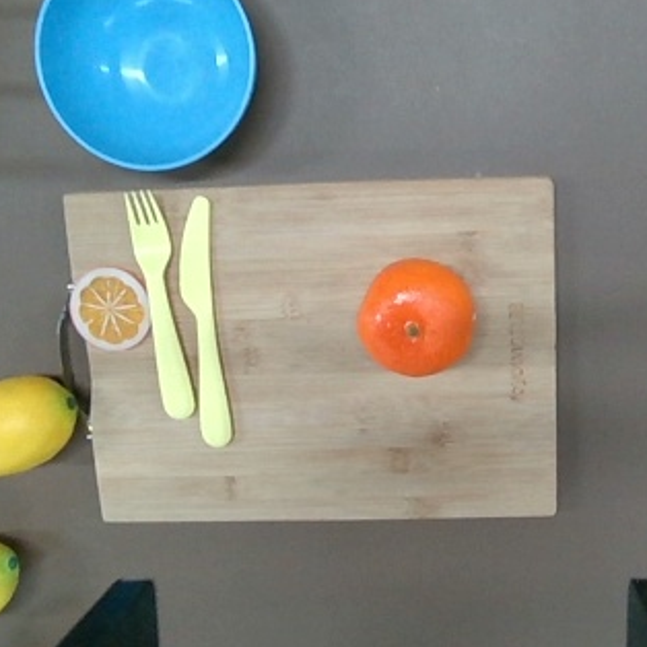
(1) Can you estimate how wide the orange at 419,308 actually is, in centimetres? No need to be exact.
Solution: approximately 7 cm
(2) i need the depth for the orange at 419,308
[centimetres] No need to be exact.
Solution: approximately 48 cm
